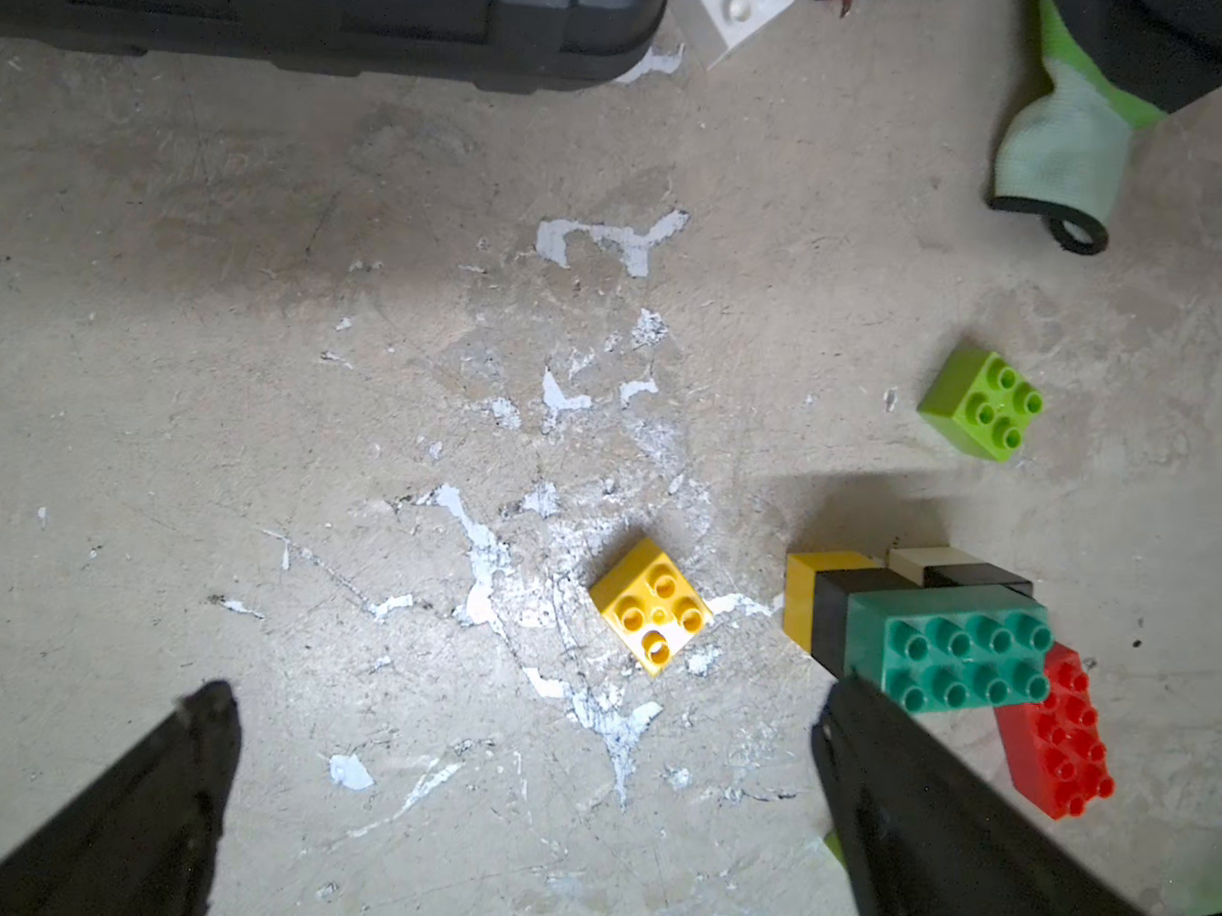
If a sideways scanning beam hits the loose yellow square studded brick at column 651, row 605 after the part-built giraffe, is it travelling toward the left or right? left
Which sits closer to the frame's left border: the loose yellow square studded brick at column 651, row 605 or the long red brick at column 1058, row 743? the loose yellow square studded brick
In OpenGL-style texture coordinates with v = 0 at the bottom of the image, which has the greater v, the lime green square brick at column 980, row 403 or the part-built giraffe? the lime green square brick
To move the part-built giraffe away from the middle of the image, do I slide it right or left? right
